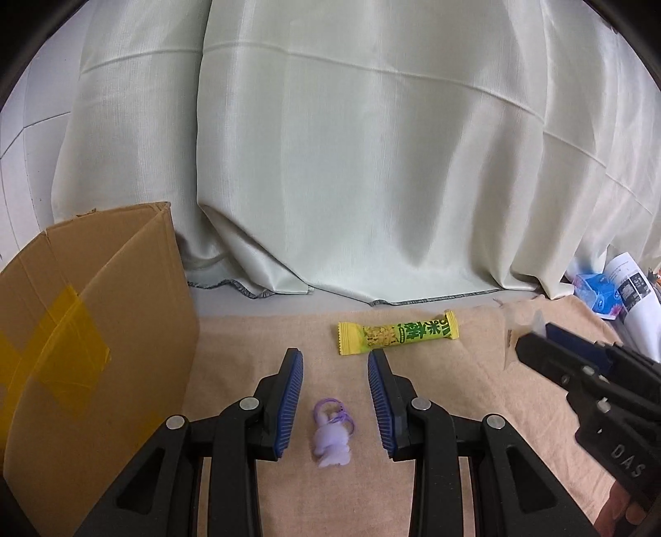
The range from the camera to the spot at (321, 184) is 10.8 inches.
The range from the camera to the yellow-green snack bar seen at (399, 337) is 10.5 inches.
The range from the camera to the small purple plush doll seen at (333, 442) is 7.0 inches.
